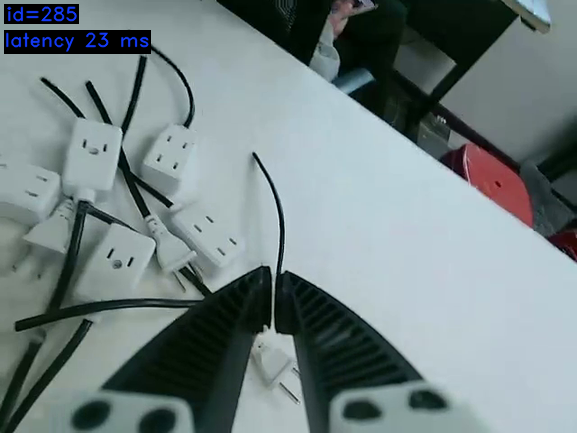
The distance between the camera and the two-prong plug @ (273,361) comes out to 26.0 centimetres.
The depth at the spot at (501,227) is 44.9 centimetres.
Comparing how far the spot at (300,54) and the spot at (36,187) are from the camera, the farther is the spot at (300,54).
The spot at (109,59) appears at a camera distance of 33.0 centimetres.
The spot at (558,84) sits 164.5 centimetres from the camera.
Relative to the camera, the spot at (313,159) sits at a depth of 37.6 centimetres.
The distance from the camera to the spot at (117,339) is 22.9 centimetres.
